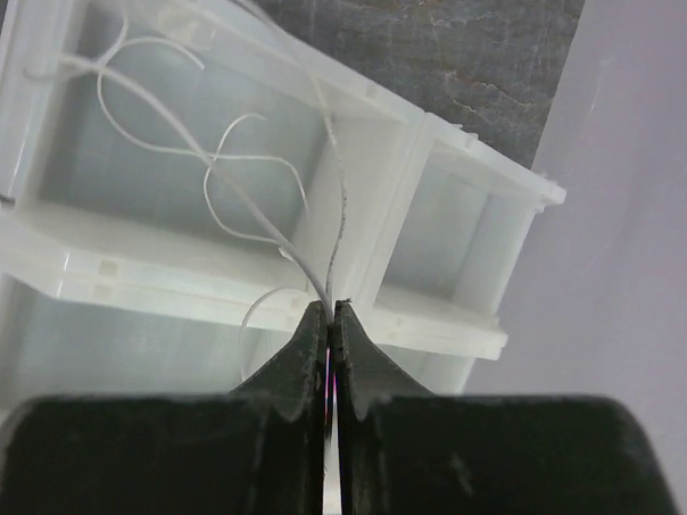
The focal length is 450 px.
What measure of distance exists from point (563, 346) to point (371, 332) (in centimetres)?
25.0

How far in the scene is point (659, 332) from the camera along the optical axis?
1.154ft

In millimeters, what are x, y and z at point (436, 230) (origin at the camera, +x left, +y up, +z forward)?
(-75, 22, 364)

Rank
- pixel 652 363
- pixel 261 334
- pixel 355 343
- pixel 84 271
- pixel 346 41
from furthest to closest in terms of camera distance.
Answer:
pixel 652 363 > pixel 261 334 > pixel 346 41 > pixel 84 271 > pixel 355 343

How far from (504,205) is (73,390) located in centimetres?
33.5

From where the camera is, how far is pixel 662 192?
0.359m

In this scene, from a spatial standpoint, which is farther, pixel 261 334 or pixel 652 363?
pixel 652 363

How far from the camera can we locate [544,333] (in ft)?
1.418

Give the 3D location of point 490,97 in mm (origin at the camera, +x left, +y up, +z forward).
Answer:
(-117, 128, 355)

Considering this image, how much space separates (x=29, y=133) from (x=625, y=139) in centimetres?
43.2

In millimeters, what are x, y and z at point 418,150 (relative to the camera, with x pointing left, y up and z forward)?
(-39, 56, 236)

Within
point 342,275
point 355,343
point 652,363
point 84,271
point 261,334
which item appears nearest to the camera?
point 355,343

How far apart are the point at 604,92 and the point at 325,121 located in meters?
0.285

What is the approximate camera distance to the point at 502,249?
14.31 inches

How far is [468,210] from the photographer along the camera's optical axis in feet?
1.232

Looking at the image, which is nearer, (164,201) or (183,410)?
(183,410)

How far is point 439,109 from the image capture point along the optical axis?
33.4 cm

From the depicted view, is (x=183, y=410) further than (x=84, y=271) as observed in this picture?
No

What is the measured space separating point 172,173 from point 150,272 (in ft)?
0.281

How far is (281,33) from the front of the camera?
184 mm

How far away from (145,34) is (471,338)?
0.266 metres

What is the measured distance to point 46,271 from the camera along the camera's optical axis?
0.171 meters

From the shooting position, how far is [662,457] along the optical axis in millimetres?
341
